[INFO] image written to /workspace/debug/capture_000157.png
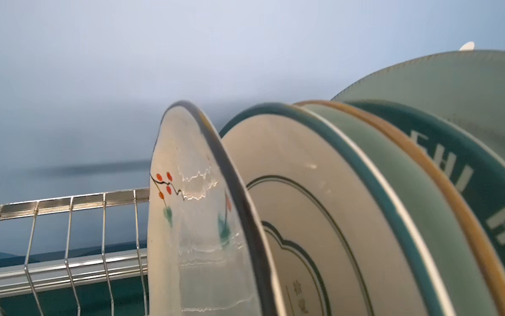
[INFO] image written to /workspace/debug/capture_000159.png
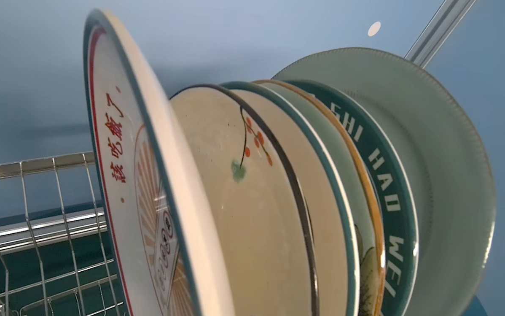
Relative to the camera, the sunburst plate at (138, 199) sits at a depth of 17.2cm.
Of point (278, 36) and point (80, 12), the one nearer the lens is point (80, 12).
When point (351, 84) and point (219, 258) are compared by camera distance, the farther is point (351, 84).
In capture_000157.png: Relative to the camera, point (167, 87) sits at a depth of 31.9cm.
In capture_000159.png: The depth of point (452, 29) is 57.6cm.
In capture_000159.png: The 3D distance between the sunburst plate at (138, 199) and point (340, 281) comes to 12.2cm.
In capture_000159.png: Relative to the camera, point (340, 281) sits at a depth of 13.0cm.
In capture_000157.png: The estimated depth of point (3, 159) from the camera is 30.8cm.
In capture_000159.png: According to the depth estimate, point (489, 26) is 53.6cm from the camera.
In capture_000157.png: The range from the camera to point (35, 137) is 30.6cm.
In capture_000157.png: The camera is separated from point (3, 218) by 19.8cm.
